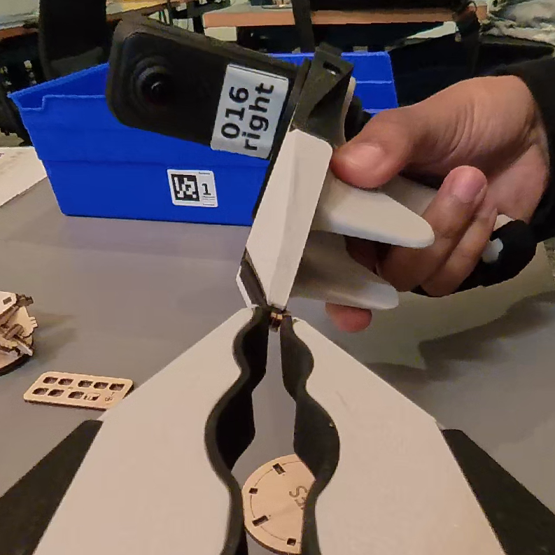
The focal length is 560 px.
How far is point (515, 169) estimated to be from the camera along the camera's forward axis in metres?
0.269

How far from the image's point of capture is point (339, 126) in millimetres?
200

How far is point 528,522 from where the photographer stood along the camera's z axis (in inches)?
2.87

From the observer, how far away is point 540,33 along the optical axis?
1.757 meters

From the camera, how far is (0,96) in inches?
85.15

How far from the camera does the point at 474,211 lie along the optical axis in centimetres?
23.1

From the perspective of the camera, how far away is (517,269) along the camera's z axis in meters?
0.264

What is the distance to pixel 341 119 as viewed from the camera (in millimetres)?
207
